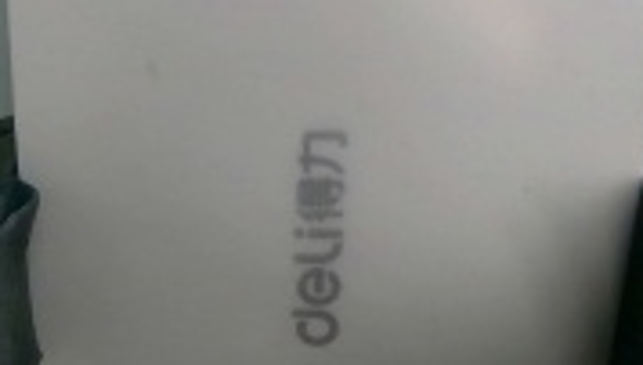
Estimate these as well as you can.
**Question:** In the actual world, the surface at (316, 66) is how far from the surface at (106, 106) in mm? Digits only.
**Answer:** 22

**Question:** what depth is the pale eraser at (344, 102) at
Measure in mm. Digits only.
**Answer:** 80

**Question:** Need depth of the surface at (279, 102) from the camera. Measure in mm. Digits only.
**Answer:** 80

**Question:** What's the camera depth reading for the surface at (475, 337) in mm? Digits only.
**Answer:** 88

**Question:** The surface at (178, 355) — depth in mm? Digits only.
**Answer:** 87

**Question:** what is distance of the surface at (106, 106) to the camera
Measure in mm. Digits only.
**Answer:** 79

